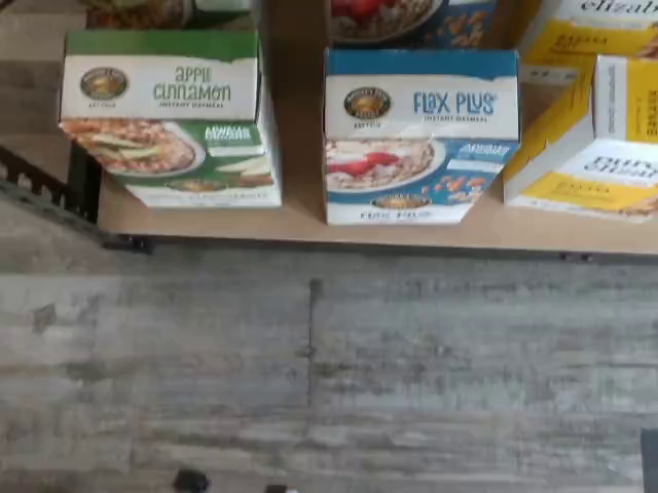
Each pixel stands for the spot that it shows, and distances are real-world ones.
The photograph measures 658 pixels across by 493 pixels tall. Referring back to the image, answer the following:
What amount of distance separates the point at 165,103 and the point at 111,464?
411 millimetres

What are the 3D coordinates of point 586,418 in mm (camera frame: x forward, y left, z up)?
(638, -254, -164)

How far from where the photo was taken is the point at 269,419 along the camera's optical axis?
0.639 metres

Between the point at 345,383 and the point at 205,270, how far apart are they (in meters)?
0.191

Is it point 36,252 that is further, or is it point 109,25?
point 36,252

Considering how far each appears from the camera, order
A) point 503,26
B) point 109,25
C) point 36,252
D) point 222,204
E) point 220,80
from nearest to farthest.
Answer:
point 220,80 < point 109,25 < point 222,204 < point 503,26 < point 36,252

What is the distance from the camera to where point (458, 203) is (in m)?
0.511

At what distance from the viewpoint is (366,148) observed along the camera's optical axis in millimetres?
398

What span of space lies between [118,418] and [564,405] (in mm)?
458

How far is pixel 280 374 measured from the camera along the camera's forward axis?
0.645 metres

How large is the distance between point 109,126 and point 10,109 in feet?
1.206

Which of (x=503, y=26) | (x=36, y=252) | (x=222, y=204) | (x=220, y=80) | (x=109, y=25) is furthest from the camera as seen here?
(x=36, y=252)

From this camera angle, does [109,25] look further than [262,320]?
No

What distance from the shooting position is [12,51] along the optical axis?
0.688 metres

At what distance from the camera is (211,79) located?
39.5 cm

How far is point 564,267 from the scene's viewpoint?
66.0cm

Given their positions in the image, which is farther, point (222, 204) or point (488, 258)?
point (488, 258)

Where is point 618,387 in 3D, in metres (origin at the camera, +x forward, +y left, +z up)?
(0.642, -0.289, -0.134)

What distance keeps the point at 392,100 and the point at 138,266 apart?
15.07 inches

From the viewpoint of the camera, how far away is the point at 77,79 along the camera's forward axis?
394 mm

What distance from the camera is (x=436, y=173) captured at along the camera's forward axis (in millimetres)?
448

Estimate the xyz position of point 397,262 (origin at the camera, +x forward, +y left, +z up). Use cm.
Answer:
(66.1, -6.4, -0.5)

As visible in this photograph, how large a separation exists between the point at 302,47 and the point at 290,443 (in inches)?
15.62
